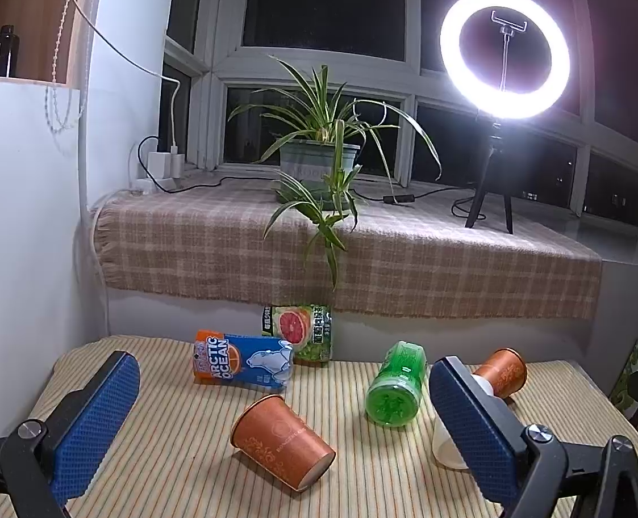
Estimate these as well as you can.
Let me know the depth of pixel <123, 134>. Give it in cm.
~55.1 cm.
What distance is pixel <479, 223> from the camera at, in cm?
~63.7 cm.
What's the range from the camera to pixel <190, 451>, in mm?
~303 mm.
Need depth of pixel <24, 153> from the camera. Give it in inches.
~12.0 in.
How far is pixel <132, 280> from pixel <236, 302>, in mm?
~174 mm.
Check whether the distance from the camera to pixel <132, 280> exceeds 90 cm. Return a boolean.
False
